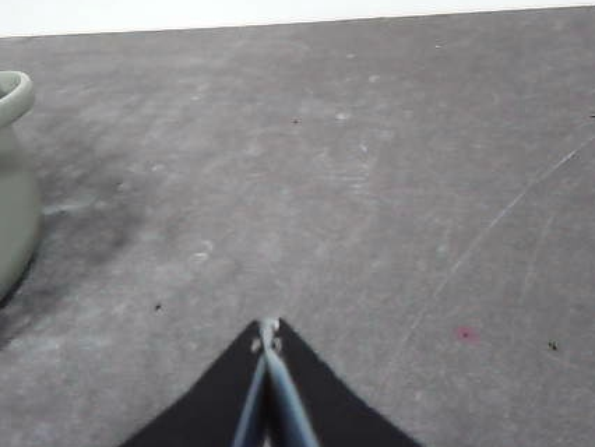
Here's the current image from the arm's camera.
camera proximity the spot at x=252, y=387 vs the spot at x=587, y=355	The spot at x=252, y=387.
depth of the spot at x=90, y=402	11.3 in.
farther of the spot at x=180, y=105 and the spot at x=162, y=419	The spot at x=180, y=105.
